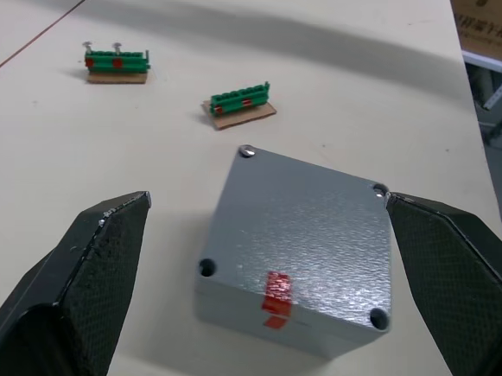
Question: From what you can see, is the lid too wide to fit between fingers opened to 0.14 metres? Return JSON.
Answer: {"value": false}

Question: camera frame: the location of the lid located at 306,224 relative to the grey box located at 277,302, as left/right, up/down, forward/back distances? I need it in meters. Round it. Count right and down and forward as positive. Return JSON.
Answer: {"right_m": 0.01, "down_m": -0.03, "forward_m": 0.02}

